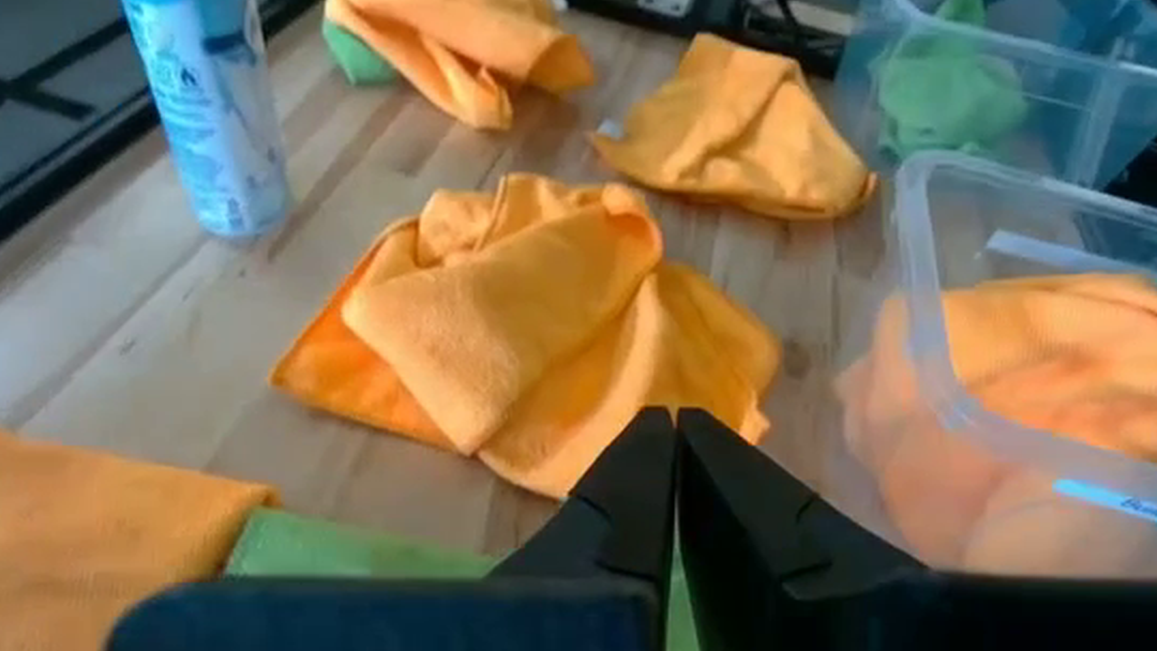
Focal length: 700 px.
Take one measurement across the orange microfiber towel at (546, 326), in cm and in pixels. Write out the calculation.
Actual size: about 24.5 cm
Endpoints: (365, 256), (756, 407)
Size in pixels = sqrt((756 - 365)^2 + (407 - 256)^2) = 419 px
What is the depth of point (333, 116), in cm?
53.2
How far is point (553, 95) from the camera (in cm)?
60.6
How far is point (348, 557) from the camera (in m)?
0.296
